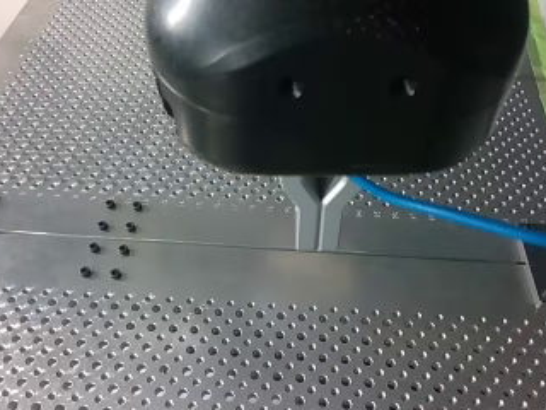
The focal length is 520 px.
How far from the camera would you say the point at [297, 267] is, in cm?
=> It's 52.7 cm away.
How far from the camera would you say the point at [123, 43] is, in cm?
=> It's 79.4 cm away.
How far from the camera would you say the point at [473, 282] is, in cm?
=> It's 51.6 cm away.
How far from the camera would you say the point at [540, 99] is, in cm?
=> It's 71.1 cm away.
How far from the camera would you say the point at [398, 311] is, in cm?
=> It's 49.4 cm away.
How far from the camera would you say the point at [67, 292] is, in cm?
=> It's 50.7 cm away.
